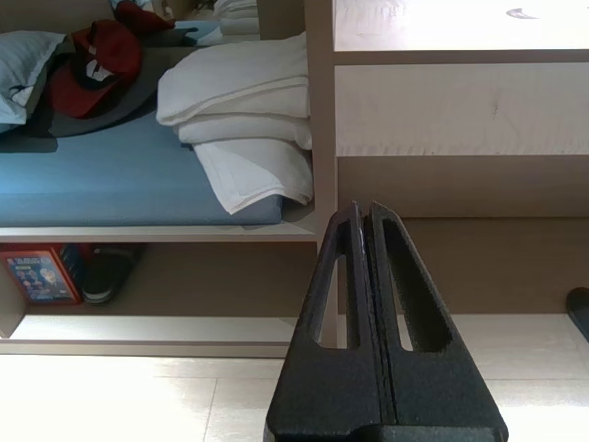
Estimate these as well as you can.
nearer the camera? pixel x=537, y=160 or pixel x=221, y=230 pixel x=221, y=230
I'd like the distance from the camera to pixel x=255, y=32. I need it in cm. 108.7 cm
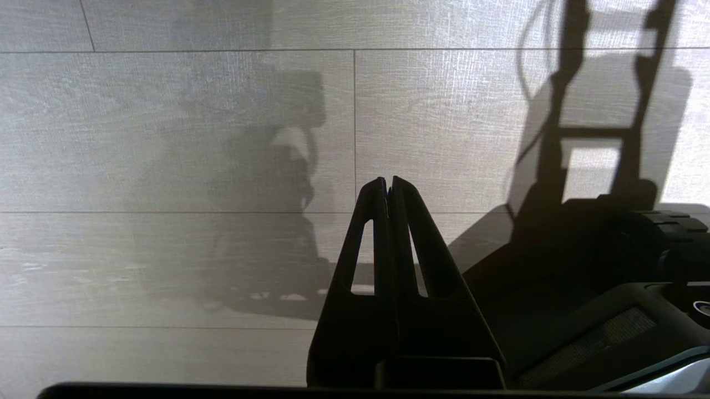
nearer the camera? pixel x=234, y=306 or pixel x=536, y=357 pixel x=536, y=357
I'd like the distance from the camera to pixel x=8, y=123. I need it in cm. 43.2 cm
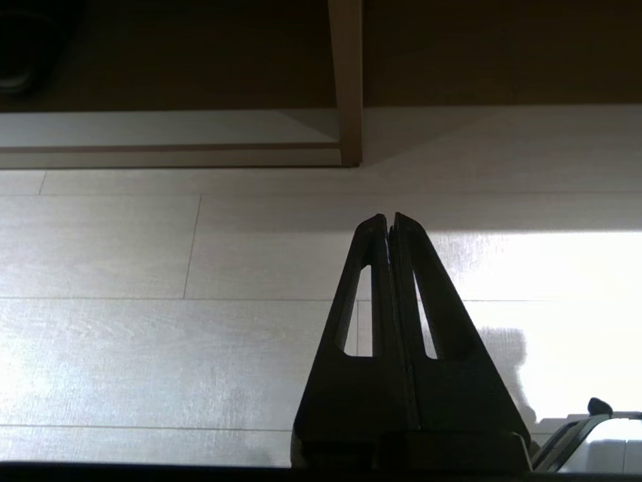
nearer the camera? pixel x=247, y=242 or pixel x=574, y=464 pixel x=574, y=464
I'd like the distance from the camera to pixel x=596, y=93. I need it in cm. 80.7 cm
